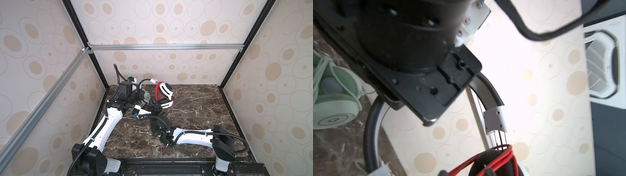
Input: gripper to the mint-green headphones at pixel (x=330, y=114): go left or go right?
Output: Pretty sure it's left.
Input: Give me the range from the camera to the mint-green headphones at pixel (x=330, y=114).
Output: 279 mm from the camera.
